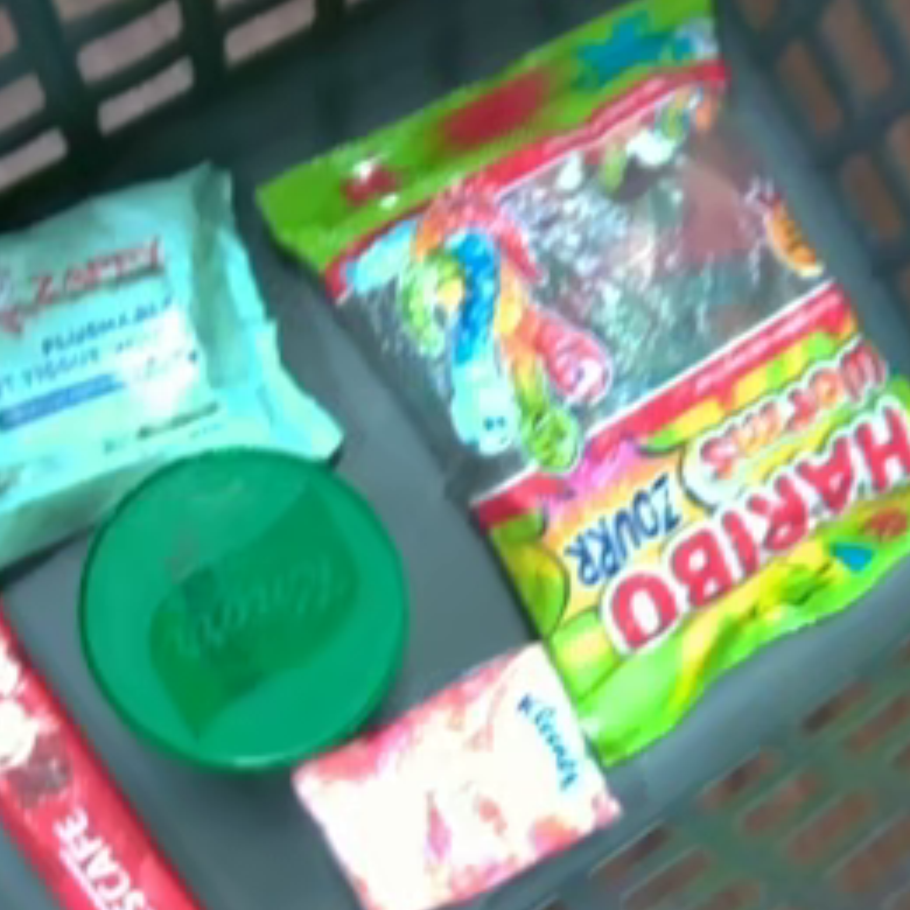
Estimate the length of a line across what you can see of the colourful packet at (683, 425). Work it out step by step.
Physical size: about 17.6 cm
Opposite edges: (475, 90), (805, 622)
Size in pixels = sqrt((805 - 475)^2 + (622 - 90)^2) = 626 px
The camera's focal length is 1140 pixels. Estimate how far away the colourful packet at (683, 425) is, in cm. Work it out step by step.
Distance from the camera = focal length * physical size / size in pixels = 1140 * 17.6 / 626 = 32.1 cm
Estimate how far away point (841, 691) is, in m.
0.334
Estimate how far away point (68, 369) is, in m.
0.268
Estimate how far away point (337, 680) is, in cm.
23.0
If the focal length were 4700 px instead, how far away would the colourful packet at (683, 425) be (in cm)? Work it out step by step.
Distance from the camera = focal length * physical size / size in pixels = 4700 * 17.6 / 626 = 132.1 cm
